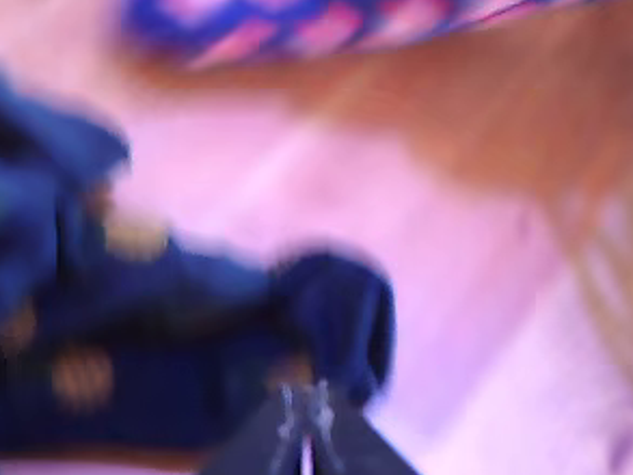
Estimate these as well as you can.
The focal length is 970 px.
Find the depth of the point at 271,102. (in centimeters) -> 31.3 centimeters or so.
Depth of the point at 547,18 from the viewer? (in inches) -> Approximately 13.8 inches.
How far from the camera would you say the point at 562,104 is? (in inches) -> The point at 562,104 sits about 13.2 inches away.
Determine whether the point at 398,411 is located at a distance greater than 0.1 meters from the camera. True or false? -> true
